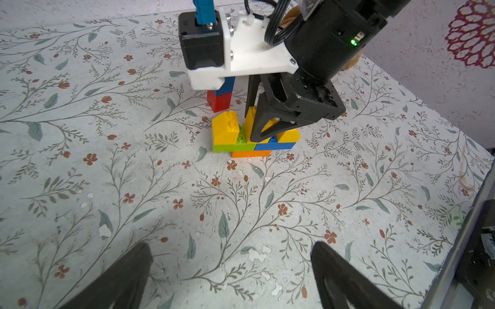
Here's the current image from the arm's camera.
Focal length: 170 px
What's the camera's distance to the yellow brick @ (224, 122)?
The z-distance from the camera to the yellow brick @ (224, 122) is 22.0 centimetres.
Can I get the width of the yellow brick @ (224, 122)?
A gripper closing on the yellow brick @ (224, 122) needs an opening of about 3.6 centimetres.
